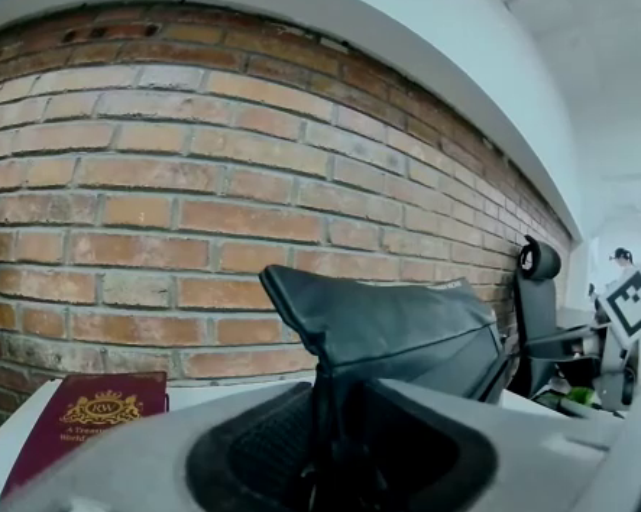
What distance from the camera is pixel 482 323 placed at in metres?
0.191

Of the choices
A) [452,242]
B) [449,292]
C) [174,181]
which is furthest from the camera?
[452,242]

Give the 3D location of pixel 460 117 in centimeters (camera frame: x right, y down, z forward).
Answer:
(42.2, -44.1, 54.7)

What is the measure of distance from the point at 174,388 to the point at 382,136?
0.621m

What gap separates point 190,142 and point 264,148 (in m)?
0.117

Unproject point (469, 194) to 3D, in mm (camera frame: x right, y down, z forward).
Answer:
(441, -194, 564)

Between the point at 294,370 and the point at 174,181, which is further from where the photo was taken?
the point at 294,370

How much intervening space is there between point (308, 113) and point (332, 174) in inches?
4.86

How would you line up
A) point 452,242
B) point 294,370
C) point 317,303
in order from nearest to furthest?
point 317,303
point 294,370
point 452,242

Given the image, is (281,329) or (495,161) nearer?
(281,329)

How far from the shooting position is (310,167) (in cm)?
37.7

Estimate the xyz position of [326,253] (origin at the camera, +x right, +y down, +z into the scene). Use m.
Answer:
(0.010, -0.004, 0.391)

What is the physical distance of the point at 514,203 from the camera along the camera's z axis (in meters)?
0.706

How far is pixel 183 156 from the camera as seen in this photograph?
0.979 ft

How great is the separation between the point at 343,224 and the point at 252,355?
283 mm

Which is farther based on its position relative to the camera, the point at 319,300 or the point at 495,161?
the point at 495,161

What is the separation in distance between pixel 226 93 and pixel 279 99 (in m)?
0.093

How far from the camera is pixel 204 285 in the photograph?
1.032 ft

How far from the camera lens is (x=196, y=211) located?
30.9 cm

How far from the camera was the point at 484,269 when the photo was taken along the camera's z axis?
1.988ft

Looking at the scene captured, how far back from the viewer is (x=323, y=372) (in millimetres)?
95

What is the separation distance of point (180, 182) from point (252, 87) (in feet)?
0.680

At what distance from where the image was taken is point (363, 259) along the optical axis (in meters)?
0.421
